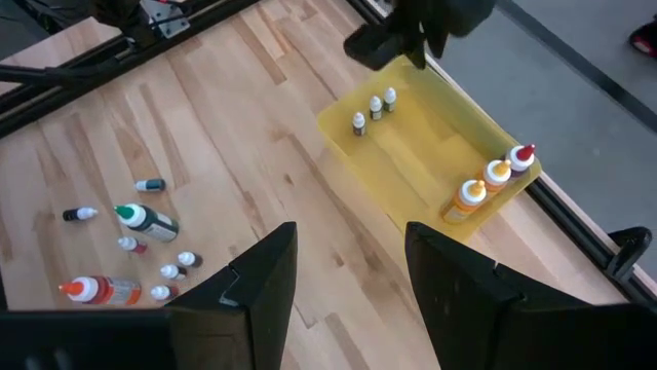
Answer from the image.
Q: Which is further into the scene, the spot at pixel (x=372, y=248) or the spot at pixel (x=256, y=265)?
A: Probably the spot at pixel (x=372, y=248).
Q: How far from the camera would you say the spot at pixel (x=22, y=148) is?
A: The spot at pixel (x=22, y=148) sits about 59.0 cm away.
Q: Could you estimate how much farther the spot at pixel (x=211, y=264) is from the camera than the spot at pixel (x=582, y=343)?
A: 43.5 cm more distance.
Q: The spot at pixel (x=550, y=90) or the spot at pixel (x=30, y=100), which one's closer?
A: The spot at pixel (x=30, y=100) sits closer.
